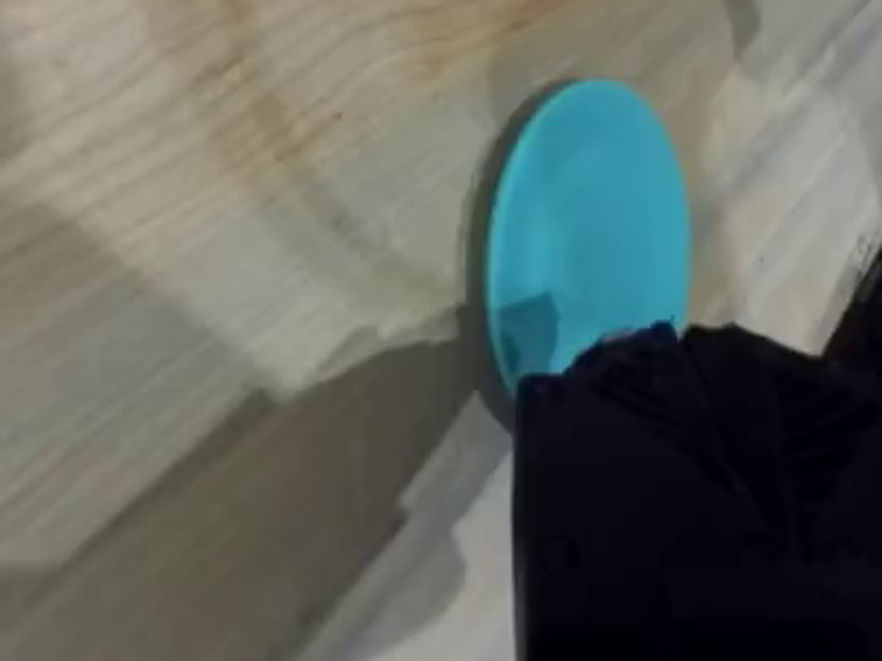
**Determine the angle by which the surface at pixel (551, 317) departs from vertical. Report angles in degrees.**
86

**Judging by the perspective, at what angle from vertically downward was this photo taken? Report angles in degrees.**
47

